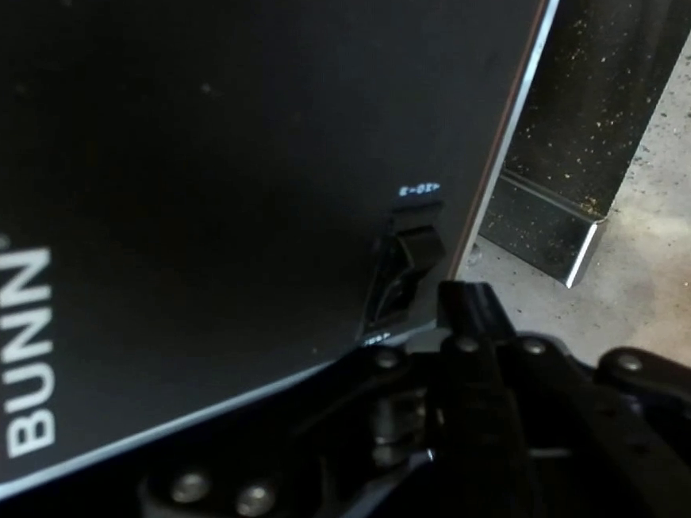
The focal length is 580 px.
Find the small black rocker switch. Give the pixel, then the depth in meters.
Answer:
[405,271], 0.164 meters

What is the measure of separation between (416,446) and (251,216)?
2.40 inches

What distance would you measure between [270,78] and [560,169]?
21.8 cm

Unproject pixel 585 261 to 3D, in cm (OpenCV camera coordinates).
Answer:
(12.0, 0.1, 28.5)

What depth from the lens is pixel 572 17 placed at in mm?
275

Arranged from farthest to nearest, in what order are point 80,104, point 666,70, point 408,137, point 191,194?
point 666,70, point 408,137, point 191,194, point 80,104

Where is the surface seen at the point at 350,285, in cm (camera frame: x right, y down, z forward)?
(0.1, 0.7, 16.0)

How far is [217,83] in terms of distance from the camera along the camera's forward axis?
106 mm

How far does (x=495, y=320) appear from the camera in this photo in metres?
0.14

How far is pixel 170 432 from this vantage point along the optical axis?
0.14 metres

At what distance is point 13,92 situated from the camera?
0.280ft

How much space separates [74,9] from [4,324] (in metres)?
0.05

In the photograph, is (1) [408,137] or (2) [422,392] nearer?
(2) [422,392]

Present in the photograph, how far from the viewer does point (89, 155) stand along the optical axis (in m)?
0.10

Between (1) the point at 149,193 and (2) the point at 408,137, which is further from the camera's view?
(2) the point at 408,137

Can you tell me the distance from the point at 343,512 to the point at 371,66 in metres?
0.09

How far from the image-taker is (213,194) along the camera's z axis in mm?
117

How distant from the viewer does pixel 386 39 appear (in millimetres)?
127
